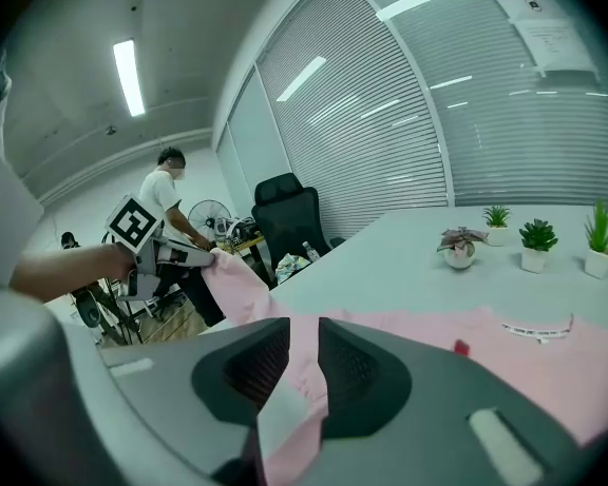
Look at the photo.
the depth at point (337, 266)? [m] I'd say 0.427 meters.
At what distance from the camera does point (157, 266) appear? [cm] Depth: 20.9 centimeters.
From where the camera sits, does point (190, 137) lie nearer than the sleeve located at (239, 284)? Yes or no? No.
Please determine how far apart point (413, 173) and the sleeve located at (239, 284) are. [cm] ~86.1 centimeters
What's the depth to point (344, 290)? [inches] It's roughly 12.6 inches from the lens.
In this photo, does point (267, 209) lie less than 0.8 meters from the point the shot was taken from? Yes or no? No.
